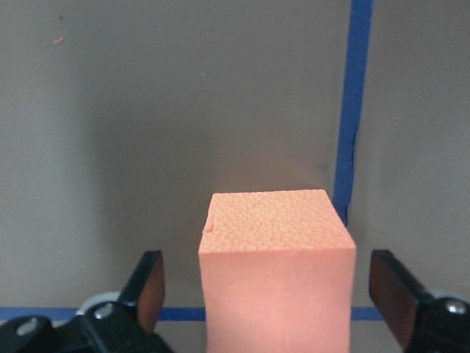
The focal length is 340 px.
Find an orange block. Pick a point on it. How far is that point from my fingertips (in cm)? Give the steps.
Where the fingertips would meet: at (265, 258), depth: about 15.9 cm
Orange block: at (277, 249), depth: about 13.1 cm
Ahead = object depth - fingertip depth = 13.1 - 15.9 = -2.8 cm
Right of the fingertips: about 0.3 cm
Down from the fingertips: about -1.0 cm
Total distance = sqrt(ahead^2 + right^2 + down^2) = sqrt((-2.8)^2 + 0.3^2 + (-1.0)^2) = 3.0 cm
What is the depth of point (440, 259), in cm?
19.7
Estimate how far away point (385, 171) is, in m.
0.181
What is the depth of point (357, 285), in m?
0.203
